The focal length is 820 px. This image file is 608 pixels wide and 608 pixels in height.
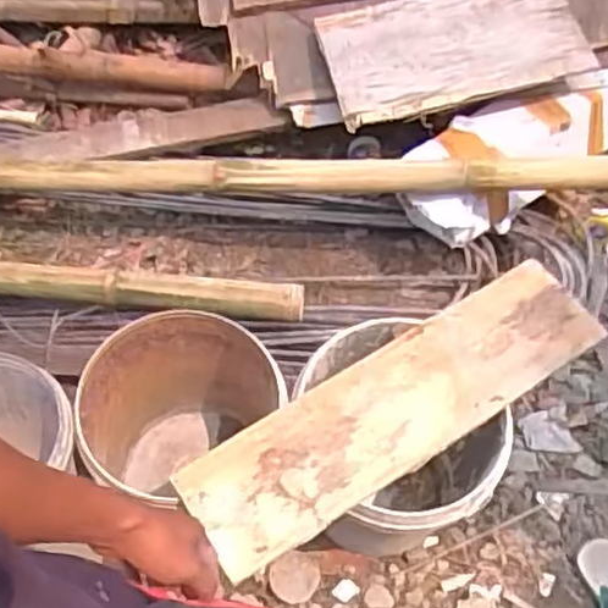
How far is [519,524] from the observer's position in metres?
1.43

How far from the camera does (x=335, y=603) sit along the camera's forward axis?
4.430 feet

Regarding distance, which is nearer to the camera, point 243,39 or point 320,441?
point 320,441

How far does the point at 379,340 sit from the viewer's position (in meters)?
1.24

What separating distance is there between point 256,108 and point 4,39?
65.0cm

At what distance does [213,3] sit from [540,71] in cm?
72.3

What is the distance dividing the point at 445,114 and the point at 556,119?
0.21m

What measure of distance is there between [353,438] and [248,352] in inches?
9.31

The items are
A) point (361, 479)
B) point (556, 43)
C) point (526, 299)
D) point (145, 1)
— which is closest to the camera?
point (361, 479)

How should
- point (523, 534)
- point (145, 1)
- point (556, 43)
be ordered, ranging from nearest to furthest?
1. point (523, 534)
2. point (556, 43)
3. point (145, 1)

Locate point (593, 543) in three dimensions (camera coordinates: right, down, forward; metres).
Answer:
(0.499, 0.414, 1.418)

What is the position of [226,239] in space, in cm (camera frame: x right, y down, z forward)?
(-16.8, -13.7, 175.7)

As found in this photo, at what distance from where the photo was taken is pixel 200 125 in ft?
5.89

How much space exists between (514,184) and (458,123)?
0.22m

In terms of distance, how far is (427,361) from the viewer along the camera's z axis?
1175 millimetres

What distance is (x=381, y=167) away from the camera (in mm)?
1503

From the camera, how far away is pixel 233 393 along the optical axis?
4.547 ft

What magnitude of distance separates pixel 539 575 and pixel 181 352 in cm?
71.2

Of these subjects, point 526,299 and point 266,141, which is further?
point 266,141

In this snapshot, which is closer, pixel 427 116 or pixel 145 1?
pixel 427 116

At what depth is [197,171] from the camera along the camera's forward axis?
1.55 meters

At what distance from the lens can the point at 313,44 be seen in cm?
170.7

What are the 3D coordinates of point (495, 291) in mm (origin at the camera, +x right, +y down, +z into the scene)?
(284, -18, 1236)
